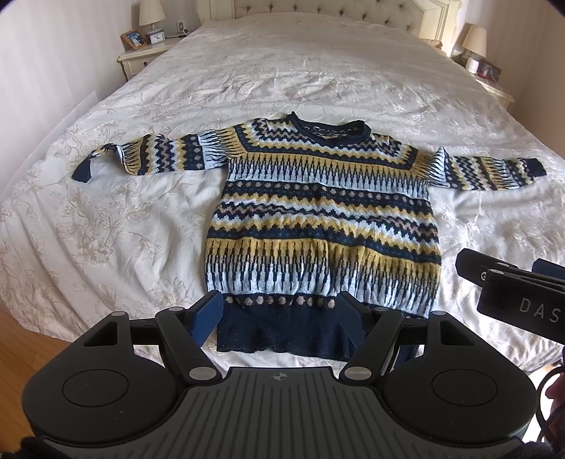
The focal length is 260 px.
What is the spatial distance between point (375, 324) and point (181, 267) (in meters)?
0.336

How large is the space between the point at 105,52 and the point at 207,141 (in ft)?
5.262

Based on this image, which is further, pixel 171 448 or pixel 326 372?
pixel 326 372

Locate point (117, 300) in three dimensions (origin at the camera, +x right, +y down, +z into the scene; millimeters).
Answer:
(-251, 100, 340)

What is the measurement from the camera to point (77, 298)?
33.0cm

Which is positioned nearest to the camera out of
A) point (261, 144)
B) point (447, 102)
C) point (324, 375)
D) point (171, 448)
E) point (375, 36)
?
point (171, 448)

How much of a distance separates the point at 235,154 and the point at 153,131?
0.257 meters

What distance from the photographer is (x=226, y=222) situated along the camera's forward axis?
0.413 meters

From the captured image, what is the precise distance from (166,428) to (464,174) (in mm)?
684

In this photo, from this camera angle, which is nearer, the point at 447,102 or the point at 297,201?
the point at 297,201

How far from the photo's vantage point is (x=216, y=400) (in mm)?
51

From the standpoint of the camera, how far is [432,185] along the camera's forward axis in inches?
19.23

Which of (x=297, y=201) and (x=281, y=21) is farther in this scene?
(x=281, y=21)

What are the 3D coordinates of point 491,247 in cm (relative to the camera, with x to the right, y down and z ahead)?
(42.4, 2.4, 40.2)

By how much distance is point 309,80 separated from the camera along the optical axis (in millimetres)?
768

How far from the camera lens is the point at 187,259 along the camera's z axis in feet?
1.243

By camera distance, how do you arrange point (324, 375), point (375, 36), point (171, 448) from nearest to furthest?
1. point (171, 448)
2. point (324, 375)
3. point (375, 36)

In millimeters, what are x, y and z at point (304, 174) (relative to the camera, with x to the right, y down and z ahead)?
(46, -116, 488)

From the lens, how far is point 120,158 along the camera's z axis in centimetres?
46.7

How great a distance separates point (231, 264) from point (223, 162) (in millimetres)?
237

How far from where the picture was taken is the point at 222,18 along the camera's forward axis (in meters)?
1.368

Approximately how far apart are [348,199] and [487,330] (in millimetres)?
365

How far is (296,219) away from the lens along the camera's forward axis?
0.401 metres
